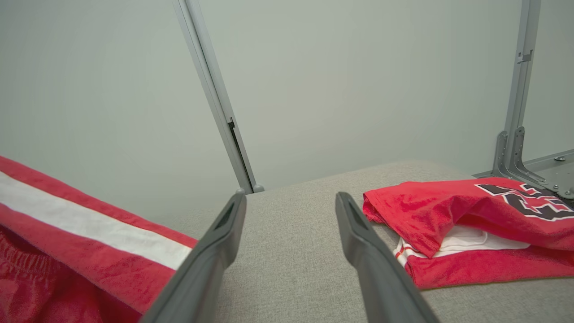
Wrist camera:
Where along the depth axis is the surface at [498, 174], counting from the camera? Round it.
~34in

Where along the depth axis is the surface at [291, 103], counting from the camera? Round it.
~29in

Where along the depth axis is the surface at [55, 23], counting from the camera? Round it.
~23in

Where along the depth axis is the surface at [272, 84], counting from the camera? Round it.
~28in

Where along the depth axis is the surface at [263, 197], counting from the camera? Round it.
~18in

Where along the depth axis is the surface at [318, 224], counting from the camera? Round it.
~13in

